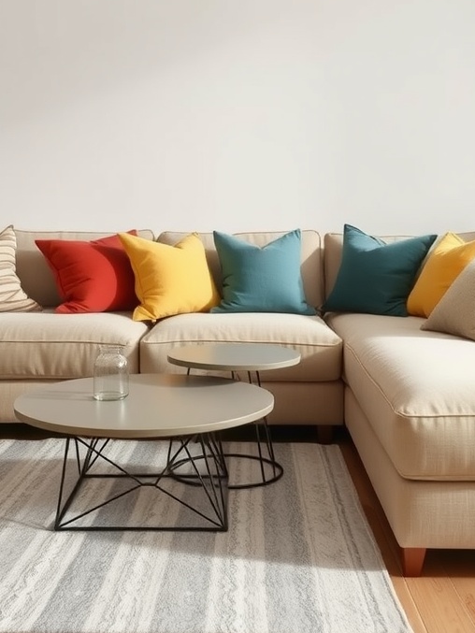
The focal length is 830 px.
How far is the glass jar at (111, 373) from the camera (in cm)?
257.4
